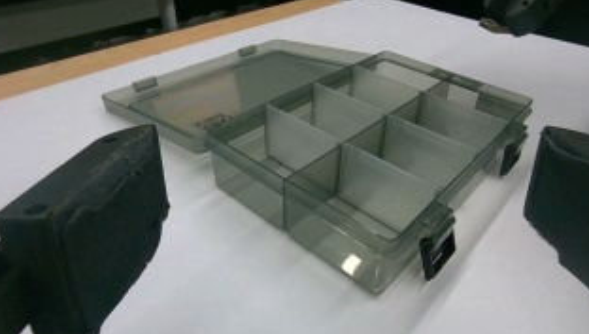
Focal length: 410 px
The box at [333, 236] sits 20.0 cm from the camera.
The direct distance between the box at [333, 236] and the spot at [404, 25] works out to 44.7 cm.
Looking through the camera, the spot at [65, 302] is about 6.4 cm away.
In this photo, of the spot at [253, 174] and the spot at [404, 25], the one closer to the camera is the spot at [253, 174].
